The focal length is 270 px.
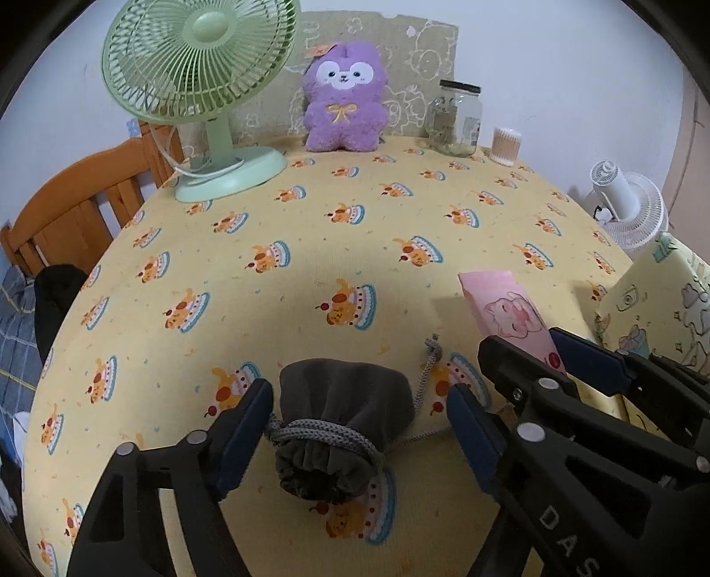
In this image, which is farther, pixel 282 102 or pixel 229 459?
pixel 282 102

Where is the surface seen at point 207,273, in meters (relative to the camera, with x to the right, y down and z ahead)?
(-0.120, -0.030, 0.193)

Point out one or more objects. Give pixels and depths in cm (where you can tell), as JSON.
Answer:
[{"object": "dark grey drawstring pouch", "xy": [341, 422]}, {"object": "wooden chair", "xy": [80, 208]}, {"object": "yellow tablecloth", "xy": [337, 231], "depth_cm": 22.8}, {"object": "pink pack", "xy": [509, 310], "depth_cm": 12.2}]

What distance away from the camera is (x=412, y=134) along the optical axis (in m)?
0.472

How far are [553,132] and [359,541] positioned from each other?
816 millimetres

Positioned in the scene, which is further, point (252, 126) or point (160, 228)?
point (252, 126)

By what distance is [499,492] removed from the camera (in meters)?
0.050

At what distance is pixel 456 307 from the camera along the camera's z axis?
172 millimetres

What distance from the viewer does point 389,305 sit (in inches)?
6.79

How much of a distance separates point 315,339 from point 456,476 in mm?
106

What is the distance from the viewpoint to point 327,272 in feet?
0.632

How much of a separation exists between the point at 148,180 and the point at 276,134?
0.310 metres

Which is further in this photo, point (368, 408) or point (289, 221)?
point (289, 221)

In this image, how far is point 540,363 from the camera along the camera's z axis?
0.265 ft

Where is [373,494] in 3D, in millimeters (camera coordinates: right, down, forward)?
(7, 81, 101)

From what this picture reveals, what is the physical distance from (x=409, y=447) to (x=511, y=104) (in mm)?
677

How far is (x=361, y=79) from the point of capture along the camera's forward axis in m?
0.313

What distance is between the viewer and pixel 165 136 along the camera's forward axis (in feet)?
1.151
